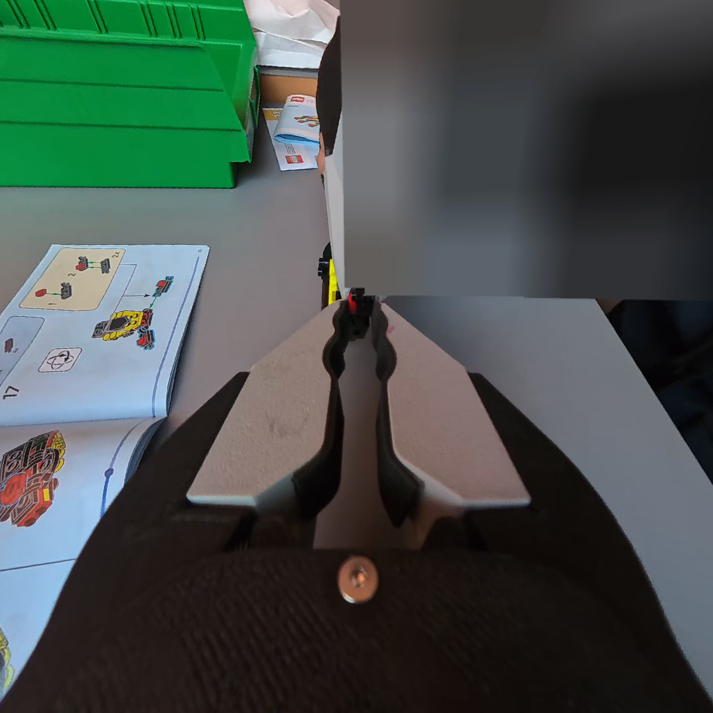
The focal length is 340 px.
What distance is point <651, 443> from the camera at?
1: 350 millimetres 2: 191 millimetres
2: 191 millimetres
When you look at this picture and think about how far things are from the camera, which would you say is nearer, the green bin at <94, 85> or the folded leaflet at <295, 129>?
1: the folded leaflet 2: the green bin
2: the green bin
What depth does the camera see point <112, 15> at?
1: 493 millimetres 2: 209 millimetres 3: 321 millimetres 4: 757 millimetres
3: 321 millimetres
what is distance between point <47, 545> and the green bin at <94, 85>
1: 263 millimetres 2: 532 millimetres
1: 263 millimetres
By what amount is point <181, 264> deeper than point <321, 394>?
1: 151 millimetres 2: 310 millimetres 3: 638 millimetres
1: 151 millimetres
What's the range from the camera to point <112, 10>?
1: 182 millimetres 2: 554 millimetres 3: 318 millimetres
3: 318 millimetres
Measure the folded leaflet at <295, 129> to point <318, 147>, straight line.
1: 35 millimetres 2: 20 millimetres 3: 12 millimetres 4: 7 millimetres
1: 35 millimetres
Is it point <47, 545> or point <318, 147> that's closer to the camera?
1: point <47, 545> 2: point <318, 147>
1: point <47, 545>
